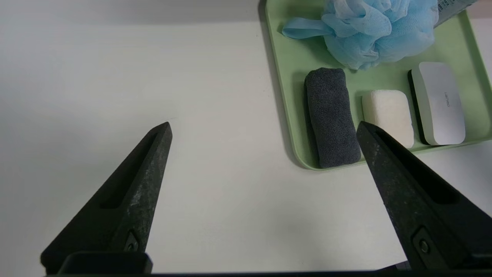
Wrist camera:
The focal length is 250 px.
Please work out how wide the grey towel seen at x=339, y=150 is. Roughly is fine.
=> 5 centimeters
